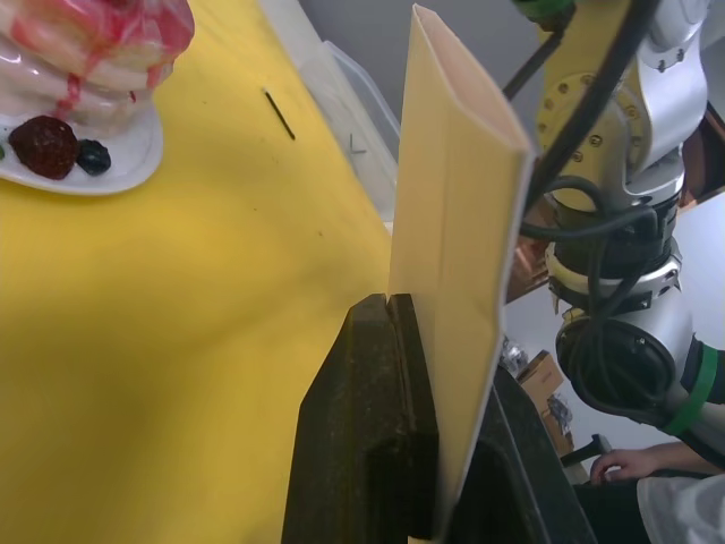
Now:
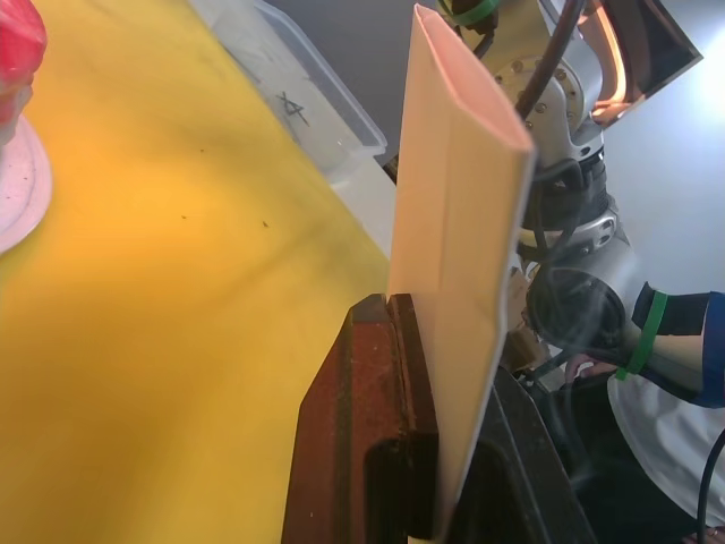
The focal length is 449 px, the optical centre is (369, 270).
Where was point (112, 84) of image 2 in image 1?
[215, 93]
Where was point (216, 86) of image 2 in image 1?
[296, 115]
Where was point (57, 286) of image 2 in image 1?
[149, 232]
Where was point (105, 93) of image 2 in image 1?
[209, 98]
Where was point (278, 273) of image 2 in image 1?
[326, 278]
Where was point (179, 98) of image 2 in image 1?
[265, 116]
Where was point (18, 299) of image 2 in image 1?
[120, 233]
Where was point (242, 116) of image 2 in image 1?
[314, 144]
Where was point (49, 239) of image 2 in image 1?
[149, 195]
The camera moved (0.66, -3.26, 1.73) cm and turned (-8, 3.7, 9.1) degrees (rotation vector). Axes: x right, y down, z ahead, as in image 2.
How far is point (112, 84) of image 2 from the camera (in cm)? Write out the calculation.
Same point in image 1: (215, 93)
Lens distortion: small
Without the rotation = (215, 93) rotated by (8, -3.7, -9.1) degrees = (136, 42)
Shift in y = 42 − 84 = -42 px
Pixels from centre = 42 − 270 = -228 px
Depth = (focal length × move down − pixels from centre × move ahead) / shift = (449 × (-3.26) − (-228) × 1.73) / (-42) = (-1463.74 − (-394.44)) / (-42) = -1069.3 / (-42) = 25.5 cm
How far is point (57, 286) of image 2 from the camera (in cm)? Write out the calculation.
Same point in image 1: (149, 232)
Lens distortion: too large to triangulate
Estimated depth ≈ 16.8 cm
